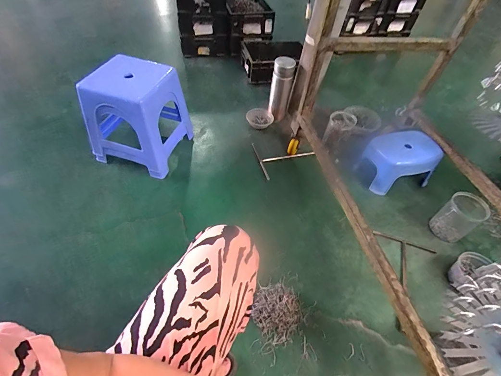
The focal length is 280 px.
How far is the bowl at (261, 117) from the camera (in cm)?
117.8
